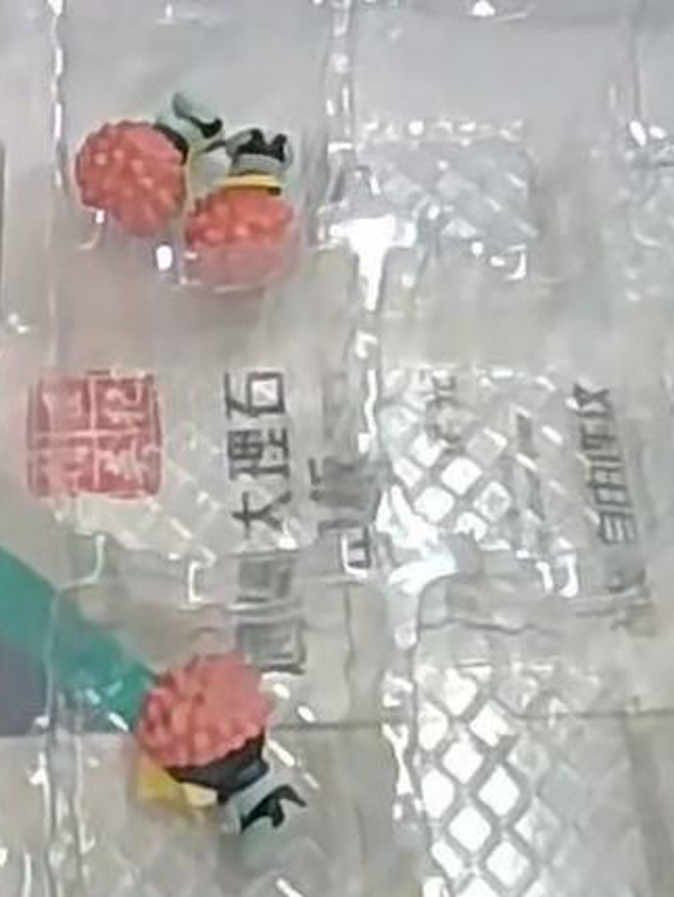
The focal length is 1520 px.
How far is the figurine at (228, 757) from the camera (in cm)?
22.5
